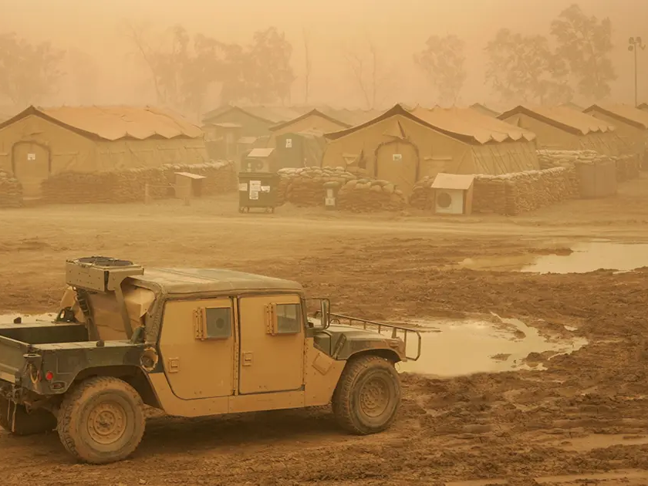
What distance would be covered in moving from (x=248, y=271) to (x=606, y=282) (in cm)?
696

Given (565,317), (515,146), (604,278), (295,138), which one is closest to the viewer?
(565,317)

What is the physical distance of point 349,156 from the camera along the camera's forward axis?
41179 millimetres

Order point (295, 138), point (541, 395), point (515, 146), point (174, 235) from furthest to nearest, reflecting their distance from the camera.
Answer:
point (295, 138) → point (515, 146) → point (174, 235) → point (541, 395)

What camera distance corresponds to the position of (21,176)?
136ft

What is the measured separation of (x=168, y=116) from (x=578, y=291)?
31222mm

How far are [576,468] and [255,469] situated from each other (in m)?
2.83

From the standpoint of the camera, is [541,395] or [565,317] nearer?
[541,395]

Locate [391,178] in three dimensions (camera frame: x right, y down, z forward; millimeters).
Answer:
(2254, -2154, 40290)

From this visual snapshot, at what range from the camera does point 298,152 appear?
179 feet

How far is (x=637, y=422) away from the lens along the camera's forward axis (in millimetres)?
12455

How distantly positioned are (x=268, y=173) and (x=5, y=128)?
35.0ft

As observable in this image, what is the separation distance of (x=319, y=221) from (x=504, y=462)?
24561 millimetres

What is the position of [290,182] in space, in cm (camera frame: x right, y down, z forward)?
(-111, -201, 3989)

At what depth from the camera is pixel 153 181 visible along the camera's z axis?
42566mm

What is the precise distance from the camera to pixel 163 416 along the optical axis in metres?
12.6

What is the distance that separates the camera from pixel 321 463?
34.7 ft

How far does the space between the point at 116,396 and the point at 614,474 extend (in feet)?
14.4

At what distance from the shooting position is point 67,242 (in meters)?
28.5

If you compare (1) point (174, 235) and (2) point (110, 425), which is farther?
(1) point (174, 235)

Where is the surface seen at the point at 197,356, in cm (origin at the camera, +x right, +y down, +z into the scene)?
(-114, 103, 1087)

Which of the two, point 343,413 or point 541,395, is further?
point 541,395

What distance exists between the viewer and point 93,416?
10.3 m
